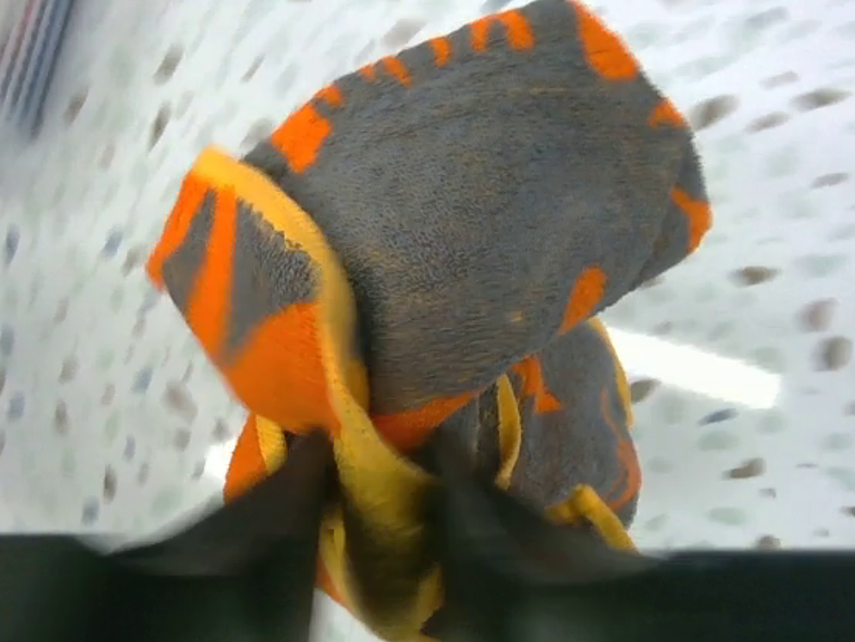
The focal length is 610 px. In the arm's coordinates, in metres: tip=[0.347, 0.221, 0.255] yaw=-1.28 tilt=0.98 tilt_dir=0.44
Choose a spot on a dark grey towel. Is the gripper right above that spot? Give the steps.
Dark grey towel: at (495, 215)
Spot straight below the gripper: (377, 435)
Gap right in the picture ≈ 0.030 m
Gap up in the picture ≈ 0.041 m
Picture right, in the arm's axes = (cos(yaw), sin(yaw)) = (cos(-1.28), sin(-1.28)) = (0.287, -0.958)
Picture up, in the arm's axes = (-sin(yaw), cos(yaw)) = (0.958, 0.287)
Move = gap right * picture right + gap up * picture up = 0.030 * (0.287, -0.958) + 0.041 * (0.958, 0.287) = (0.048, -0.017) m
Target = tip + move = (0.347, 0.221) + (0.048, -0.017) = (0.395, 0.204) m
Length of the move = sqrt(0.048^2 + (-0.017)^2) = 0.051 m
Lined up (within 0.02 m)? 0.051 >= 0.02, so no
